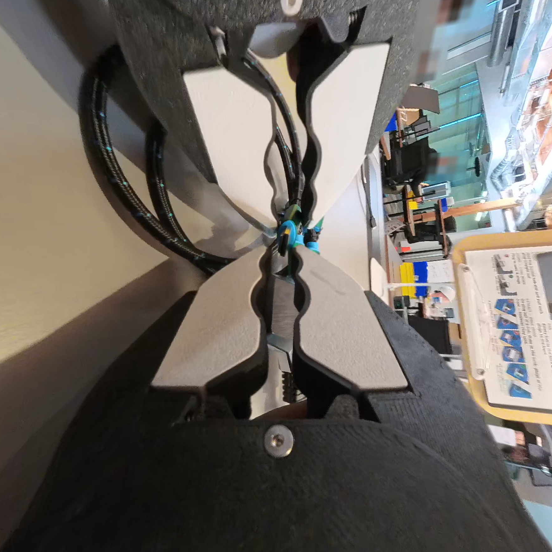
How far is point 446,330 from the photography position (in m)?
2.598

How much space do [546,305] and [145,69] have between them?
0.649m

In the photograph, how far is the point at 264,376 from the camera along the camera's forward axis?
0.267ft

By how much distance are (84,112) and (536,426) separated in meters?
2.009

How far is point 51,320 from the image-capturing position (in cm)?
8.9

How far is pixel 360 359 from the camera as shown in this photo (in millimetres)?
70

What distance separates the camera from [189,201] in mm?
140

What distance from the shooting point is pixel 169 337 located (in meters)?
0.079

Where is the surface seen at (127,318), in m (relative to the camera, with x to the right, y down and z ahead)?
(-0.062, 0.017, 0.109)

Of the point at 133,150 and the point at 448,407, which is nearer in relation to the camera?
the point at 448,407

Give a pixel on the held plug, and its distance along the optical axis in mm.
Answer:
(287, 230), 129 mm

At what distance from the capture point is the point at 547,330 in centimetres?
43.4

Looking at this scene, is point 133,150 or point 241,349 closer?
point 241,349

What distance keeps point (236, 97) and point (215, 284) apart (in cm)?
6.6

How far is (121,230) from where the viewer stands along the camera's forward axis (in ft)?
0.359

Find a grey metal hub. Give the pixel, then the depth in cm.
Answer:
(280,313), 14.9 cm

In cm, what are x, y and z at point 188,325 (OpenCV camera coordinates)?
(-2.8, 1.6, 8.2)

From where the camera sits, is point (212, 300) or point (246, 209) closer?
point (212, 300)

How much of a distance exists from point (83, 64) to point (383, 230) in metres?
0.667
